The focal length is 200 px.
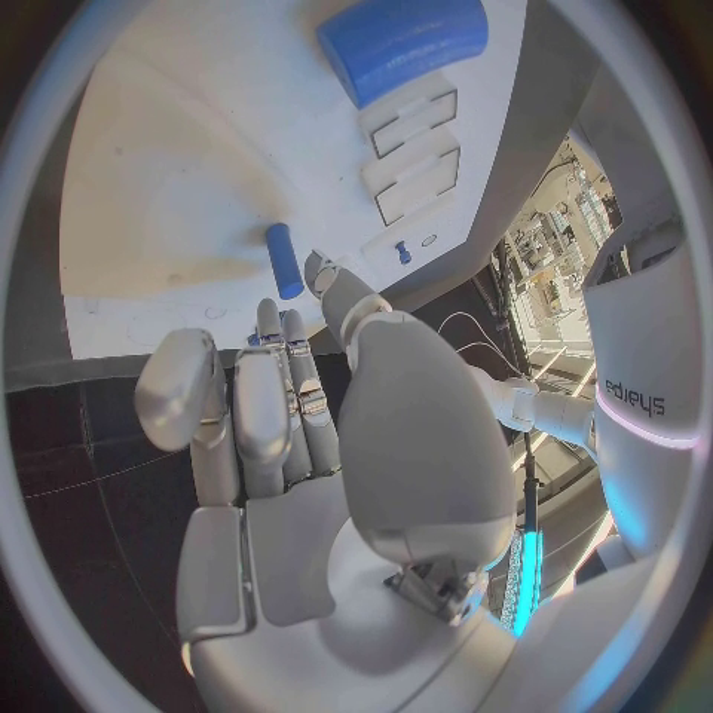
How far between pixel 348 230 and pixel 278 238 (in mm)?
76

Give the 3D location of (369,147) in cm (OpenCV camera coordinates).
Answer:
(1.2, -10.5, 10.0)

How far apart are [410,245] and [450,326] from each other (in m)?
0.528

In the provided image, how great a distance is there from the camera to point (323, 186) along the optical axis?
0.378 feet

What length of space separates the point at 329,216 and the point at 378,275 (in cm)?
14.7

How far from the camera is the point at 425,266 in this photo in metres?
0.336

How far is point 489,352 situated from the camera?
2.129ft

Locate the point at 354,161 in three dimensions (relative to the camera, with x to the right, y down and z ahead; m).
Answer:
(0.003, -0.100, 0.106)

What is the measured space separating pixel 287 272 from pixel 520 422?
0.578m

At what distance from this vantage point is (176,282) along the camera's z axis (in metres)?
0.115

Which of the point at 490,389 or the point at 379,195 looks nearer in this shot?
the point at 379,195

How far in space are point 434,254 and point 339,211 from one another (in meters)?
0.216

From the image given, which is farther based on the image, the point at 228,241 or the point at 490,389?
the point at 490,389

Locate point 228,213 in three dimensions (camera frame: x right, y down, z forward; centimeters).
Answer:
(-7.4, -6.9, 9.7)

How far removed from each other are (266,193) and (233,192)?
0.020m

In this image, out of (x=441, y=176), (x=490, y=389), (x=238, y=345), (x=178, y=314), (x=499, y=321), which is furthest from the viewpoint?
(x=499, y=321)

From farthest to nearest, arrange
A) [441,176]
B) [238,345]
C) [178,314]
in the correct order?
[238,345], [178,314], [441,176]

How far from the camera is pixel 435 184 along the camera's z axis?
0.122m

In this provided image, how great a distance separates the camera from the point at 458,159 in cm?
10.5

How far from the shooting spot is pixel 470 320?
0.664m

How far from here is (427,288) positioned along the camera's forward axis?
491 millimetres

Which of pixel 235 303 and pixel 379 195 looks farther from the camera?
pixel 235 303

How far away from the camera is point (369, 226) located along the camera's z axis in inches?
6.77
